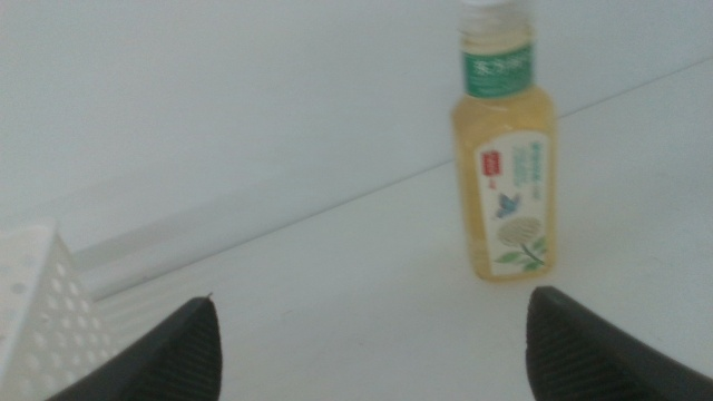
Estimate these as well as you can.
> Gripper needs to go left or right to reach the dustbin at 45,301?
left
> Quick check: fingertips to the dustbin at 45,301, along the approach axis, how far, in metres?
~0.137 m
